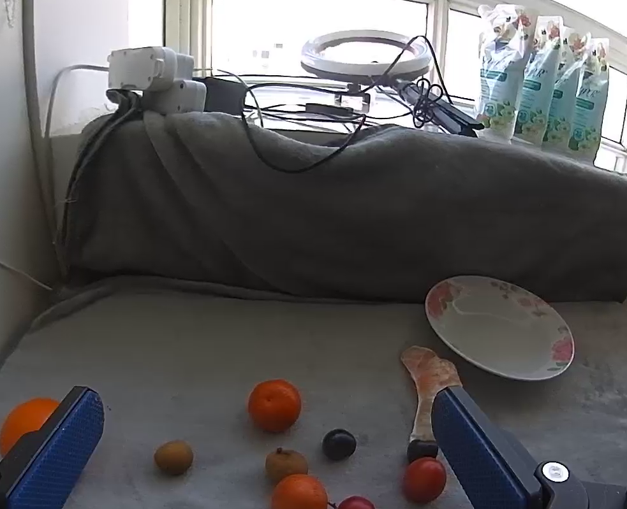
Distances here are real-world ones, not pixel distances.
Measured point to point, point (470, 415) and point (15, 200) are 44.4 centimetres apart.
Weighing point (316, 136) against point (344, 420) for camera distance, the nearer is point (344, 420).
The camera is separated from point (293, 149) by 34.2 centimetres.
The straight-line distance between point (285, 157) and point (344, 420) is 23.0 centimetres.
